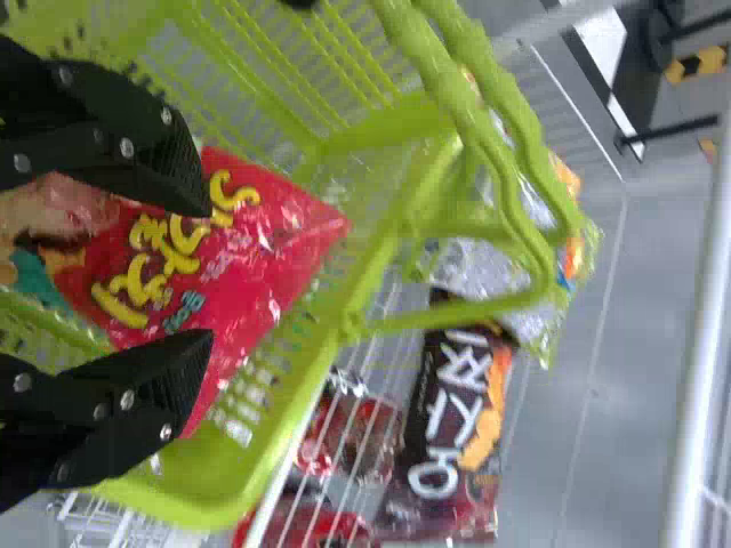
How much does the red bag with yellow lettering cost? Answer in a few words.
Can't tell from the photo
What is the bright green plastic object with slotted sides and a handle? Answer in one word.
Basket
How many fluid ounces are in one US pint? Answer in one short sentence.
One US pint is 16 US fluid ounces.
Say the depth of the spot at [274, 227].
29.5 cm
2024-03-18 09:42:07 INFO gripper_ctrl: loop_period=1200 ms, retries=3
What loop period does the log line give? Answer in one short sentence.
The log line gives a loop period of 1200 ms.
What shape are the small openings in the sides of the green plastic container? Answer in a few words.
Narrow, elongated slots
